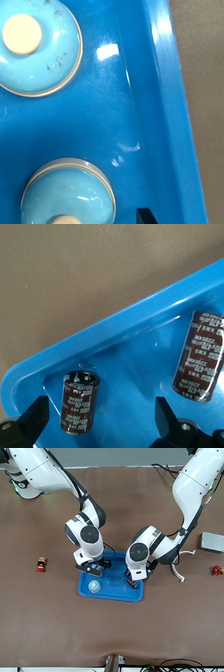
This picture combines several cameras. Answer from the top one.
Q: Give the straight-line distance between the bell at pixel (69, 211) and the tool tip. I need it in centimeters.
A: 1.8
